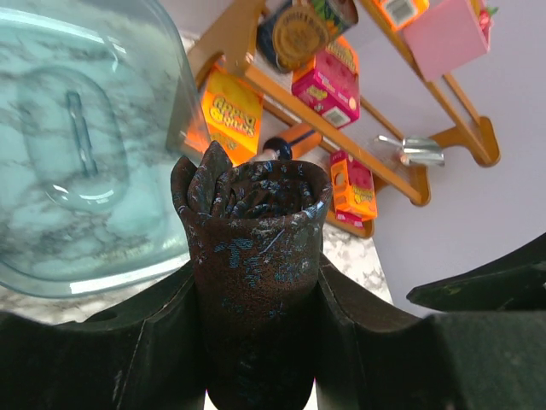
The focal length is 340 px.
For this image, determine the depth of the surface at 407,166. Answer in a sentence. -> It's roughly 70.7 cm from the lens.
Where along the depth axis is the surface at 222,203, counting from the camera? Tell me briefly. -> 12.1 cm, roughly.
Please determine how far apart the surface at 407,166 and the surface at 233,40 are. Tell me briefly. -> About 46.1 cm apart.
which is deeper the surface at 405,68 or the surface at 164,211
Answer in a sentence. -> The surface at 405,68 is more distant.
